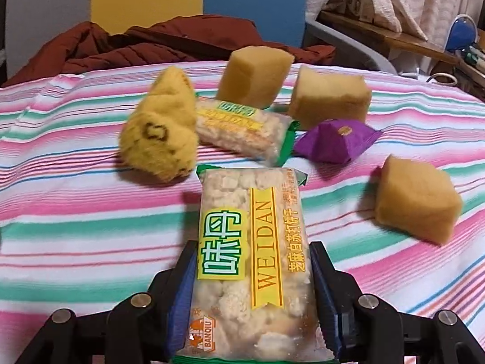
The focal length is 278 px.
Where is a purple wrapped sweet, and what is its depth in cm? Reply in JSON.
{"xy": [333, 140], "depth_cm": 20.5}
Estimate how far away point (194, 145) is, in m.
0.17
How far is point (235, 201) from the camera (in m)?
0.13
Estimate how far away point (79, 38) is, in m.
0.44
